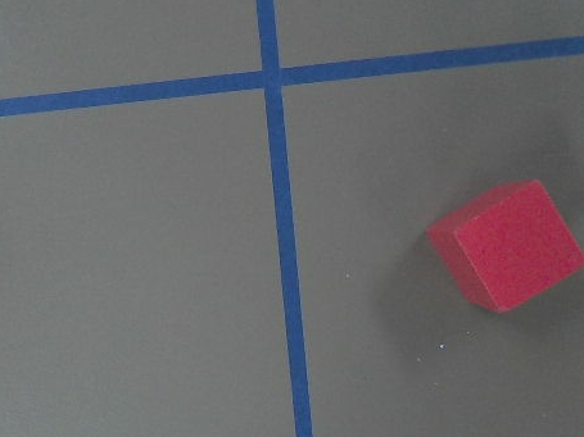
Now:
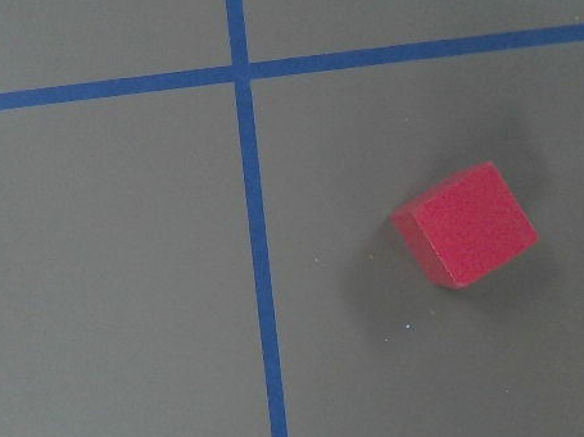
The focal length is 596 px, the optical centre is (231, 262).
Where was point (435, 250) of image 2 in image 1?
[477, 272]
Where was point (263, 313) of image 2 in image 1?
[291, 330]
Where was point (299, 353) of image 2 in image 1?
[327, 371]
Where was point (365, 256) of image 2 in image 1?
[398, 273]
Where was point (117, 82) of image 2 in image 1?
[142, 87]
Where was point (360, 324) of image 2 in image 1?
[391, 343]
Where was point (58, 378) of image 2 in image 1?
[77, 393]
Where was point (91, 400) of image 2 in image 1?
[111, 416]
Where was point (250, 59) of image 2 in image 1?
[282, 64]
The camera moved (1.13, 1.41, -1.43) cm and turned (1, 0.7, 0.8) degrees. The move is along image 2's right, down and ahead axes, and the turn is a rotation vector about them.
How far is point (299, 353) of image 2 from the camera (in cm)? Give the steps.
Match in image 1: (327, 371)
Lens distortion: small
Corrected for the turn = (327, 371) rotated by (-1, -0.7, -0.8) degrees = (321, 380)
Disparity in y = 380 - 353 = 27 px
Pixels from centre = 380 - 262 = 118 px
Depth = (focal length * move down - pixels from centre * move ahead) / disparity = (596 * 1.41 - 118 * (-1.43)) / 27 = (840.36 - (-168.74)) / 27 = 1009.1 / 27 = 37.4 cm
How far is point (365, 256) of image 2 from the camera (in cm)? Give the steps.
Match in image 1: (398, 273)
Lens distortion: small
Corrected for the turn = (398, 273) rotated by (-1, -0.7, -0.8) degrees = (390, 281)
Disparity in x = 390 - 365 = 25 px
Pixels from centre = 390 - 231 = 159 px
Depth = (focal length * move right - pixels from centre * move ahead) / disparity = (596 * 1.13 - 159 * (-1.43)) / 25 = (673.48 - (-227.37)) / 25 = 900.85 / 25 = 36.0 cm
